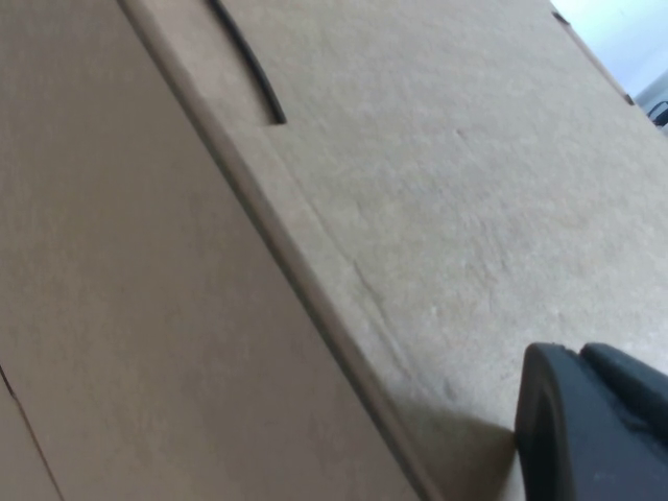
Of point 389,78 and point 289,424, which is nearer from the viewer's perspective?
point 289,424

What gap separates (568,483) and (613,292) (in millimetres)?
122

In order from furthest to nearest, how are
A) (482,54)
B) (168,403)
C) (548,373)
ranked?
(482,54) > (168,403) > (548,373)

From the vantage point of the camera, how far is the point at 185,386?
0.14 meters

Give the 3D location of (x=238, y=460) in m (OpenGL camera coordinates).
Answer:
(-0.019, -0.043, -0.134)

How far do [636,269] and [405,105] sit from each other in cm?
9.3

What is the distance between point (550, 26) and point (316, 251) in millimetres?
246

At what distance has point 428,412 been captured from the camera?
0.11m

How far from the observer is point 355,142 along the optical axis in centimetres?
14.9

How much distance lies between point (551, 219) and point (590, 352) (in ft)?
0.28

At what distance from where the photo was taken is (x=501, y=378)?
12.9cm

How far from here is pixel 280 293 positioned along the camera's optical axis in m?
0.12

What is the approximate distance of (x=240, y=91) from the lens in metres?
0.13

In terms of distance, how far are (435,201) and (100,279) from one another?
85 mm

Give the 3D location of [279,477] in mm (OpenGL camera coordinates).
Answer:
(-9, -43, -125)

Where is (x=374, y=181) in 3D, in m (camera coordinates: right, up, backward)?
(0.011, 0.018, -0.144)

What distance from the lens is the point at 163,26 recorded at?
131 mm

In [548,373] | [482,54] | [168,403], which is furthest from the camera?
[482,54]

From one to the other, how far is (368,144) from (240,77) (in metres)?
0.03

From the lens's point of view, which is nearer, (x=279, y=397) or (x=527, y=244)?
(x=279, y=397)

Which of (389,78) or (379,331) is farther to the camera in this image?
(389,78)

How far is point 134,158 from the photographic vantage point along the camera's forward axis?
137 mm

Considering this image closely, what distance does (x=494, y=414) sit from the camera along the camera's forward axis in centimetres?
12.1
